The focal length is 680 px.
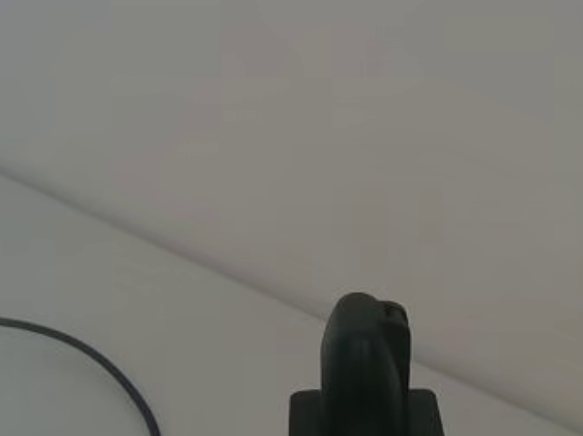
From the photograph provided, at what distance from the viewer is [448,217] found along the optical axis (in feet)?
1.196

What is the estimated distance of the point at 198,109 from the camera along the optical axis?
45.1cm

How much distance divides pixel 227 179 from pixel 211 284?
72mm

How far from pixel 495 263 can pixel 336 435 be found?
9.16 inches

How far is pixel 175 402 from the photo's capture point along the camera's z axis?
36.2 cm

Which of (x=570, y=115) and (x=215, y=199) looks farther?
(x=215, y=199)

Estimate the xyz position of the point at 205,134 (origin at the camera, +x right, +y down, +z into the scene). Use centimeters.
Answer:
(-5.6, -5.4, 45.7)

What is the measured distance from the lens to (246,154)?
440mm

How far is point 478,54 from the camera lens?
0.321 m

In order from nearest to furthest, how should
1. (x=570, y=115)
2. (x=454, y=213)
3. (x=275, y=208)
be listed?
(x=570, y=115) < (x=454, y=213) < (x=275, y=208)

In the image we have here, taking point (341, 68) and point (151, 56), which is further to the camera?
point (151, 56)

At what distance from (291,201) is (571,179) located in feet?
0.577

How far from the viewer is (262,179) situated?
1.443ft

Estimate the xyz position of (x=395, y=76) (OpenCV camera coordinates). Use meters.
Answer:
(0.054, -0.072, 0.353)

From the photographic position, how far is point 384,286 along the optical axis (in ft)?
1.348

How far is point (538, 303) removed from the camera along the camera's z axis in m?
0.351

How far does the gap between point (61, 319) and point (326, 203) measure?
17.8 centimetres

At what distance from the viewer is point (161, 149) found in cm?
49.1

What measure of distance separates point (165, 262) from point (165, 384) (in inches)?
5.08

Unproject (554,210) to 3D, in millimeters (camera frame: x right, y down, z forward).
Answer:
(129, -4, 327)

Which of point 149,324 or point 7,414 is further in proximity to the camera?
point 149,324

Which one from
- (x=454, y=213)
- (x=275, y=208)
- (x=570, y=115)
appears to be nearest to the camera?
(x=570, y=115)

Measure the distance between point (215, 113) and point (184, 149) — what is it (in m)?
0.047
